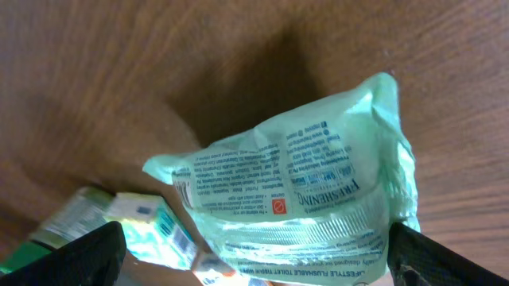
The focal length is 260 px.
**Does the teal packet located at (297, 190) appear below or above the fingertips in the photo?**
The teal packet located at (297, 190) appears above the fingertips in the photo.

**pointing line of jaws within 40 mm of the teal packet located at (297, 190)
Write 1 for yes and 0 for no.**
1

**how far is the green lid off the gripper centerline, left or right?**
From here, 168 mm to the left.

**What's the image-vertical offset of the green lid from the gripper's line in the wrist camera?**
It's 84 mm down.

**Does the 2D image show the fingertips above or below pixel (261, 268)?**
In the 2D image, the fingertips are above pixel (261, 268).

